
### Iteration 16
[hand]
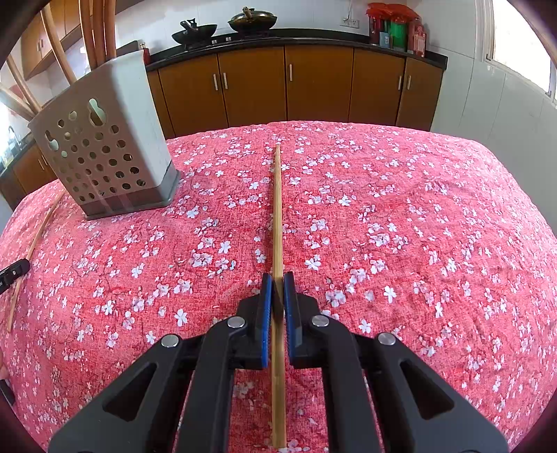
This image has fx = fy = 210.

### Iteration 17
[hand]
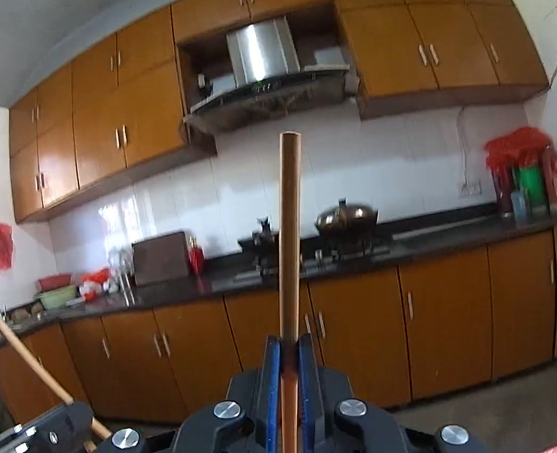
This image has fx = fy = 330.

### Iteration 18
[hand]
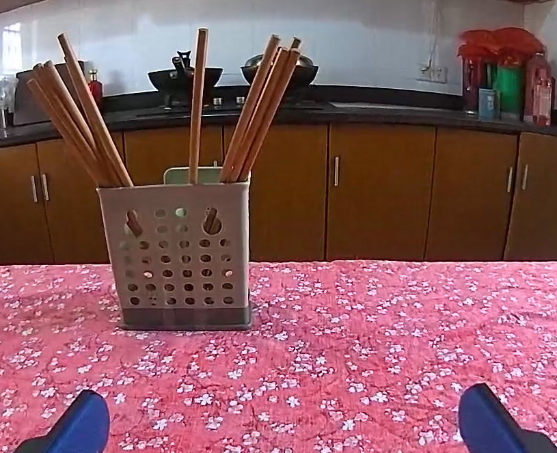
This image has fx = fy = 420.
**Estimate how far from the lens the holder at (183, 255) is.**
About 0.371 m

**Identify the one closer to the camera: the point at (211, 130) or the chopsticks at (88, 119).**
The chopsticks at (88, 119)

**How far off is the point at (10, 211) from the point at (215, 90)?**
About 1.070 m

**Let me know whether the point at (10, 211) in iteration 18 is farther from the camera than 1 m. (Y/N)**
Y

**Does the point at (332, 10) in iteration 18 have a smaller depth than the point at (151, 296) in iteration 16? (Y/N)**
N

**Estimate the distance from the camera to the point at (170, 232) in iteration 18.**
About 0.362 m

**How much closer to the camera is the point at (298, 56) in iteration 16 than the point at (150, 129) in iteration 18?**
0.552 m

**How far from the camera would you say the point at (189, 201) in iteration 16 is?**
About 0.187 m

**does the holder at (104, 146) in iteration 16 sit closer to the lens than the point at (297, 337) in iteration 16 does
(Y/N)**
N

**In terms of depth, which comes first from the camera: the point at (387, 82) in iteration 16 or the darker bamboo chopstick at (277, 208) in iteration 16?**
The darker bamboo chopstick at (277, 208) in iteration 16

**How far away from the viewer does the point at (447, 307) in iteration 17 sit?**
About 1.251 m

